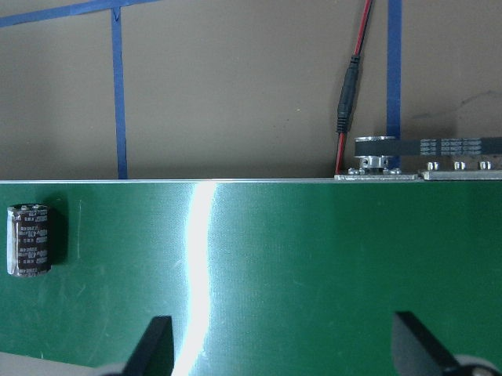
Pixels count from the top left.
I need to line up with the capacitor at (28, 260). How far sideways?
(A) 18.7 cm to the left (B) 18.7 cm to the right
(A) 18.7 cm to the left
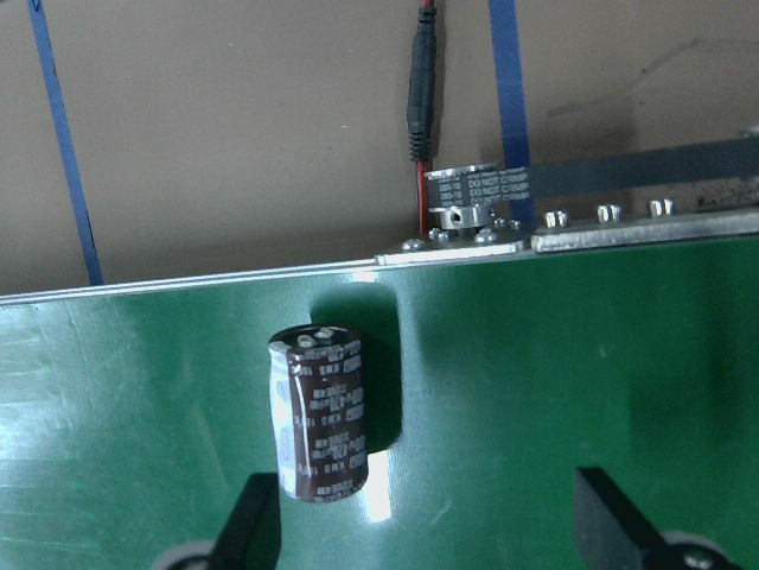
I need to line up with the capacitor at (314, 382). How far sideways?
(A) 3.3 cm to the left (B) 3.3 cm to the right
(A) 3.3 cm to the left
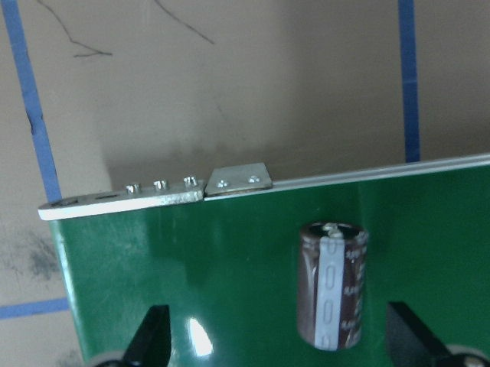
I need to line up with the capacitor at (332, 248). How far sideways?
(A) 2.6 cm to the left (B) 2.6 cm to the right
(B) 2.6 cm to the right
